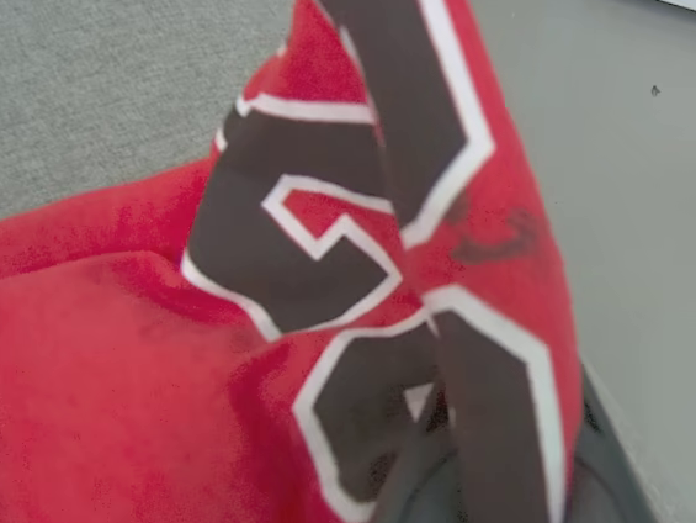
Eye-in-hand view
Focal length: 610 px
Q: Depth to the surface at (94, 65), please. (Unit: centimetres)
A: 19.9
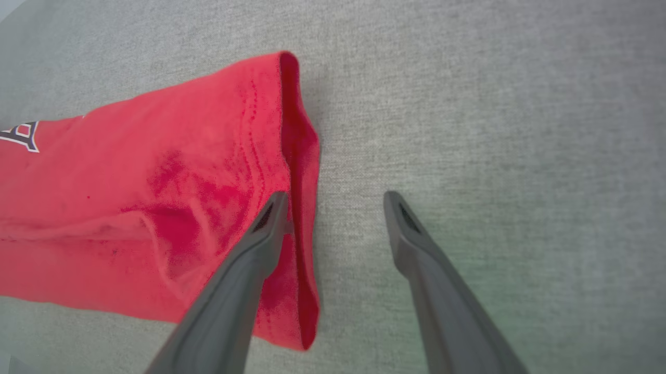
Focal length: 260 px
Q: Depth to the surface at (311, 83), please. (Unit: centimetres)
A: 12.4
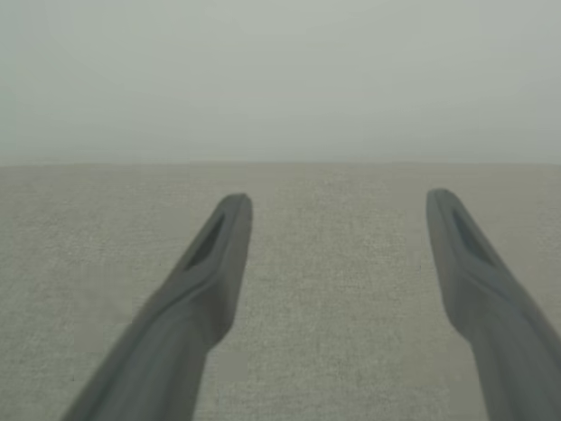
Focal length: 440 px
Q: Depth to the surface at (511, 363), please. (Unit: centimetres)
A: 6.2
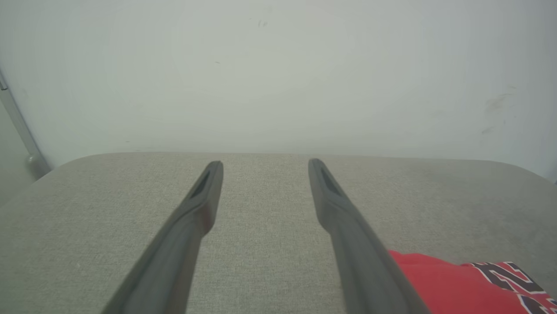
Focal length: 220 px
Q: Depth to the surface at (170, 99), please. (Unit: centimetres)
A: 56.2
